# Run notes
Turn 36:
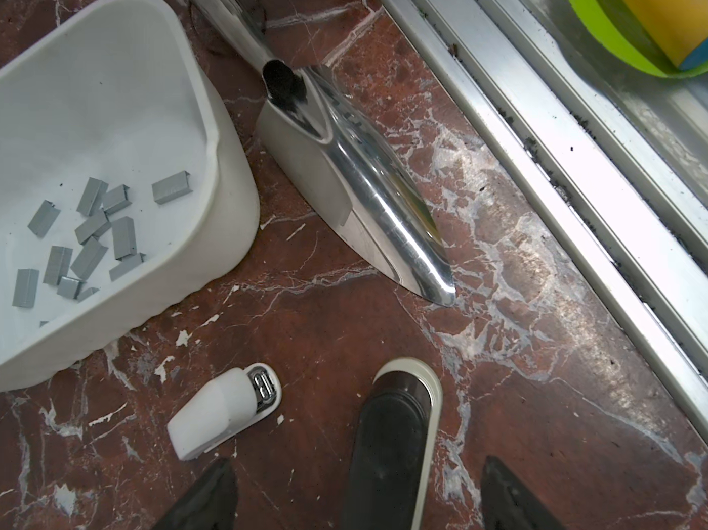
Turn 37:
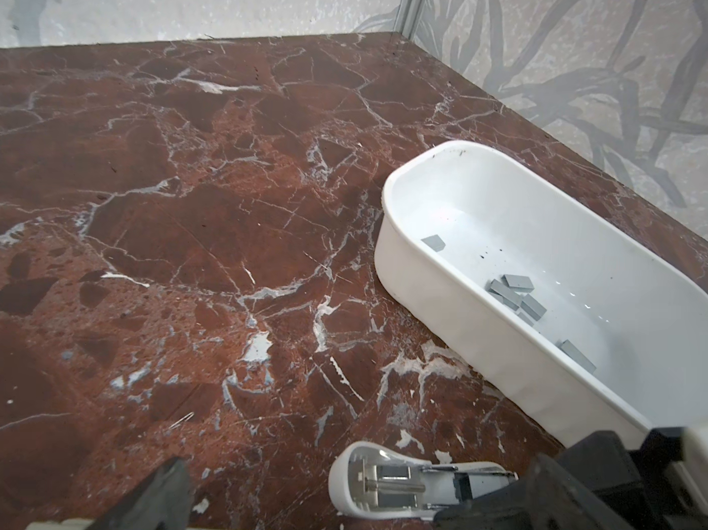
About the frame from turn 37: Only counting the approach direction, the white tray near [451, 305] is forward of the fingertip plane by five inches.
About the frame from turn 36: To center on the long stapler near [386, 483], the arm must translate right.
